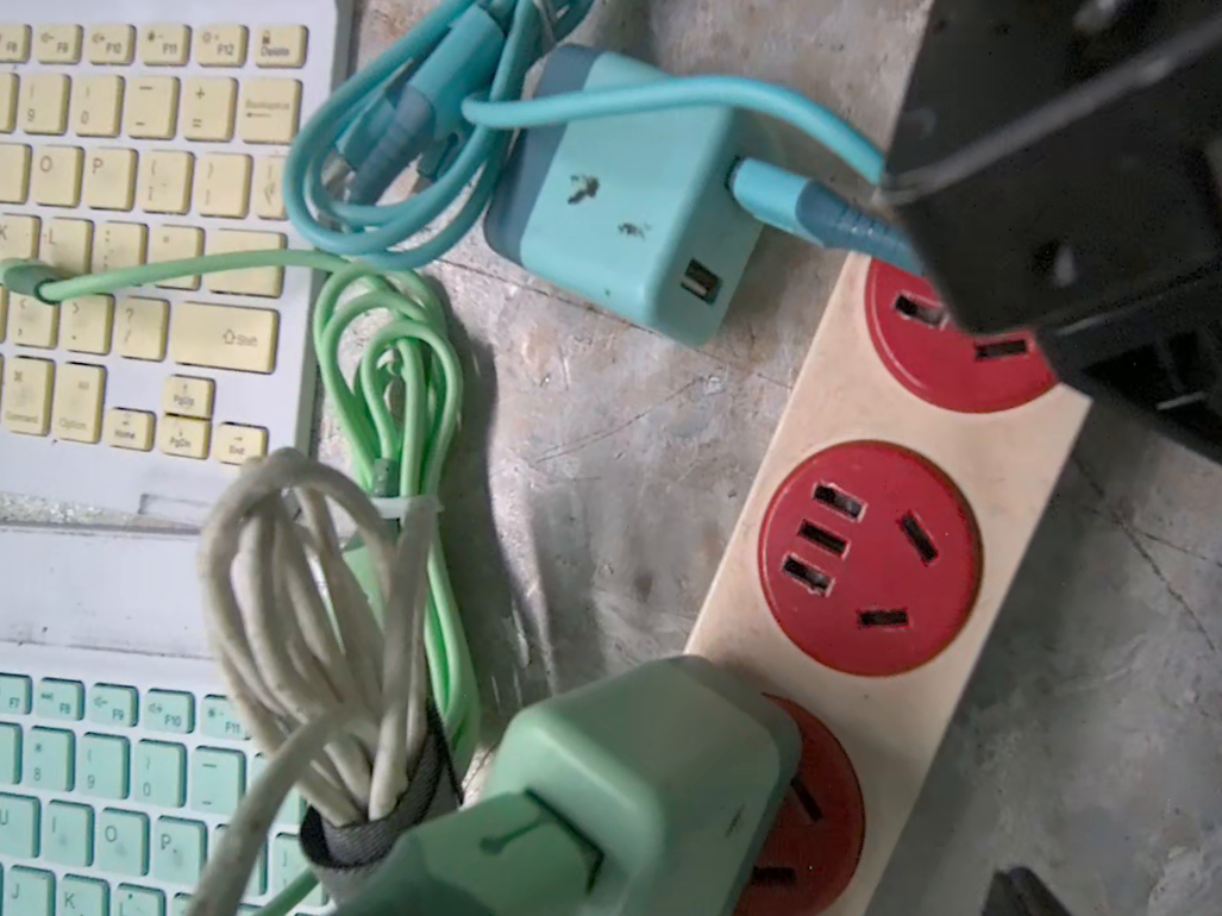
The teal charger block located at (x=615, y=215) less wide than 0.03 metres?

no

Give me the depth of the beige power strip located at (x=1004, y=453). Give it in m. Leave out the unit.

0.131

